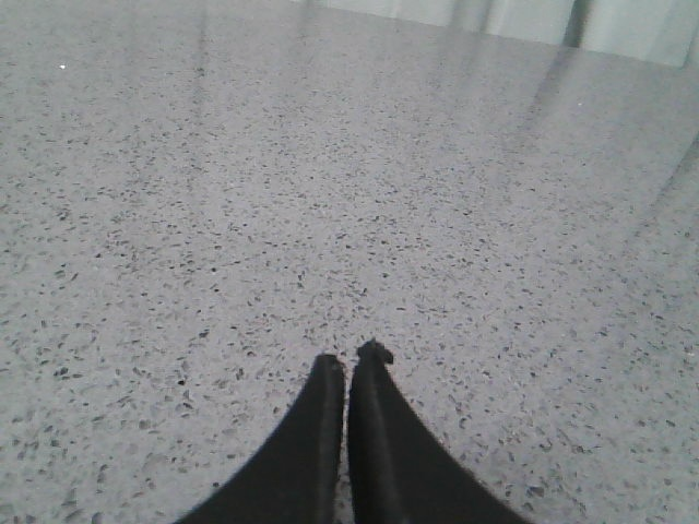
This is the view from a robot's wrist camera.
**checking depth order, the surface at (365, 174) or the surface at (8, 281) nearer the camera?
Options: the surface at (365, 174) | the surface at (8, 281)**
the surface at (8, 281)

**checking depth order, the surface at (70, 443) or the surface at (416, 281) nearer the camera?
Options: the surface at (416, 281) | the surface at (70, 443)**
the surface at (70, 443)

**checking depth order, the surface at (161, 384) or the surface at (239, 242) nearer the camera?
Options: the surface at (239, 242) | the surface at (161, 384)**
the surface at (161, 384)

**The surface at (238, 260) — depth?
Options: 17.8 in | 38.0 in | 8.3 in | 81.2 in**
8.3 in

